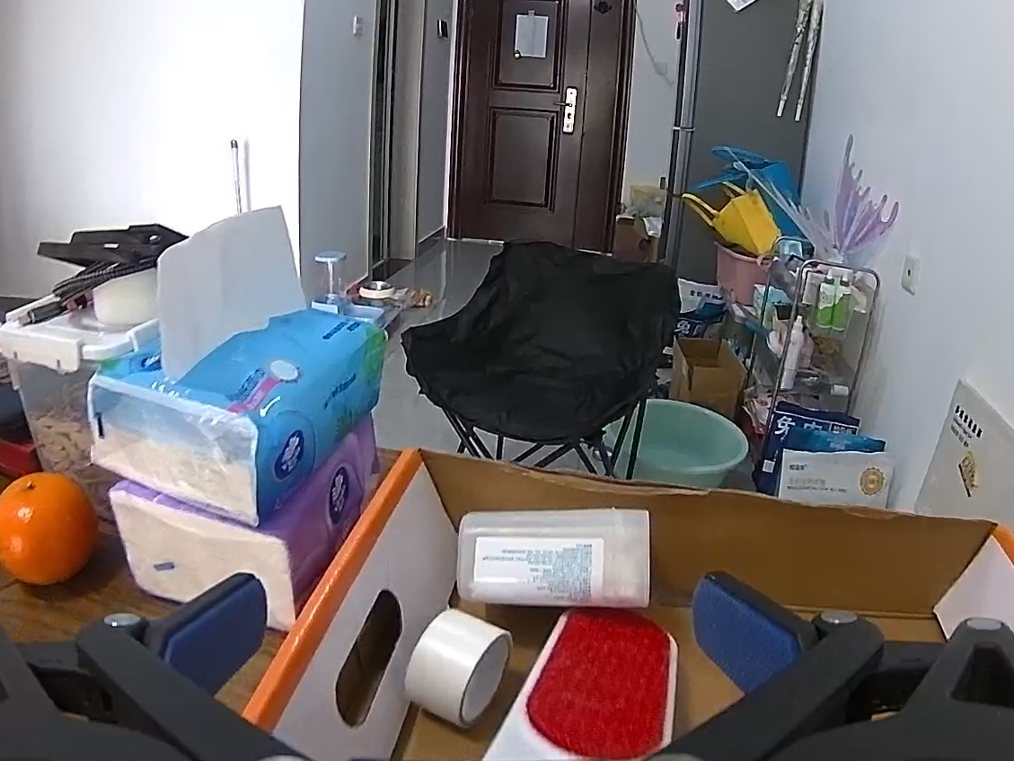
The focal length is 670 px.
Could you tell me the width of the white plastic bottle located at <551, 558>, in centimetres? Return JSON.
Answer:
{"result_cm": 4.1}
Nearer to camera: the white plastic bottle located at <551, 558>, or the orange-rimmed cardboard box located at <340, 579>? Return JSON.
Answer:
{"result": "orange-rimmed cardboard box"}
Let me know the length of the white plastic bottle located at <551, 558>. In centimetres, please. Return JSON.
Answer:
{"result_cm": 8.3}
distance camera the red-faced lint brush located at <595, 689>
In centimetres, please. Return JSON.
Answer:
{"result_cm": 21.5}
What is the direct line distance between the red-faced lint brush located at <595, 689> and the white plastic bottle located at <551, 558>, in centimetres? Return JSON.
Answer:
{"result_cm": 6.9}
